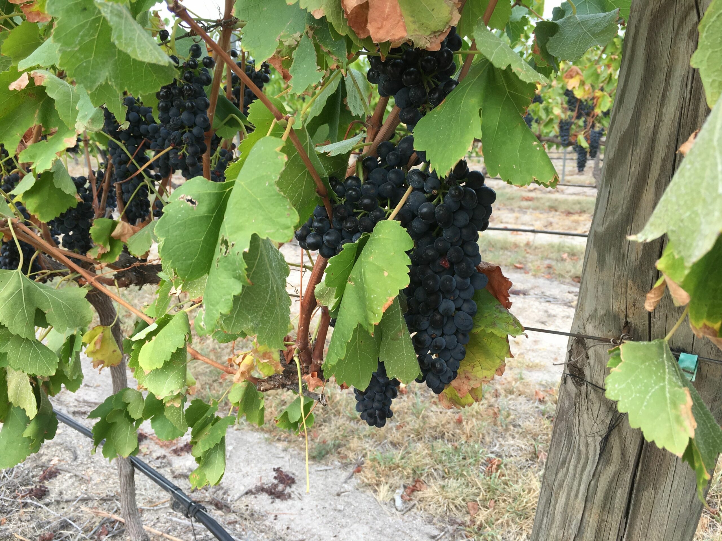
Which is the closer of the two, the point at 462,188 or the brown dried leaf near 497,283? Answer in JSON. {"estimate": "point at 462,188"}
Where along the depth axis is the point at 390,257, counting from the camera? I need it in cm. Answer in JSON. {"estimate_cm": 48.6}
depth of the bunch of dark purple grapes near 445,267
I need it in cm. Answer in JSON. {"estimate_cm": 54.6}
How far into the scene is the green grape leaf near 246,222, counting from the camera? I need it in cm. Answer in JSON. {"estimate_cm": 43.2}
